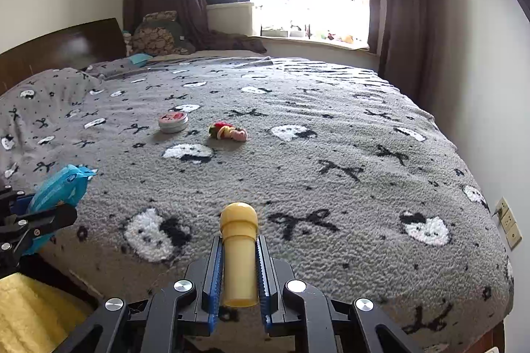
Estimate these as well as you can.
**Question:** Is the shallow round metal tin @ (173, 122) too wide for the fingers, given they open to 4.6 cm? True or false?
**Answer:** True.

**Question:** For the shallow round metal tin @ (173, 122) to end up horizontally centred in the image, which way sideways does it need to move?
**Answer:** right

**Question:** Is the small yellow bottle wider than what fits between fingers that open to 4 cm? True or false?
**Answer:** False.

**Question:** where is the small yellow bottle @ (238, 252) relative to the shallow round metal tin @ (173, 122) in camera left/right, up/down, forward/back terms? Report lengths in centimetres. No need to be exact. Count right and up and forward as positive.
**Answer:** (+14, -18, -36)

**Question:** In this photo, which way must the small knitted toy travel vertically to reach the small yellow bottle: up or down?
**Answer:** down

**Question:** The small knitted toy stays put while the small yellow bottle is moved to it. Is that move closer to the camera or farther from the camera?
**Answer:** farther

